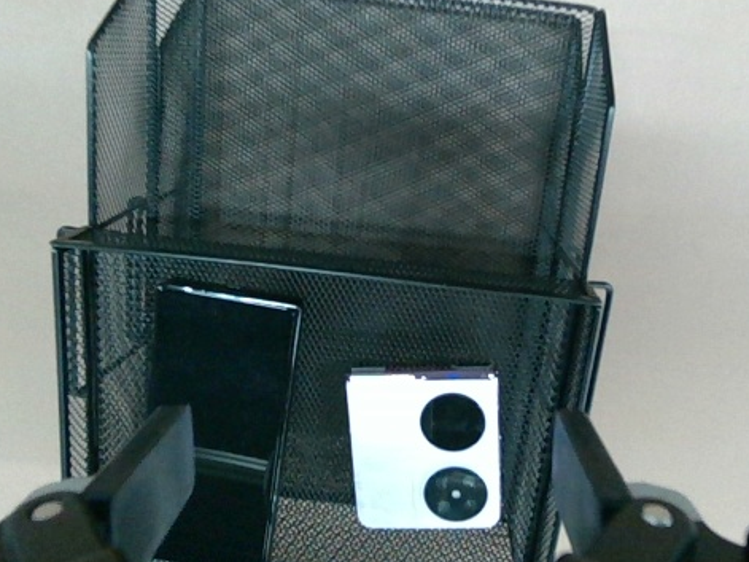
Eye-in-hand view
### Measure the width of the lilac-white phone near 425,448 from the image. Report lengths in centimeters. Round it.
7 cm

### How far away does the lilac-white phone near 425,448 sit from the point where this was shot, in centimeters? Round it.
30 cm

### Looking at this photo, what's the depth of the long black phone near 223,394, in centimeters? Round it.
30 cm

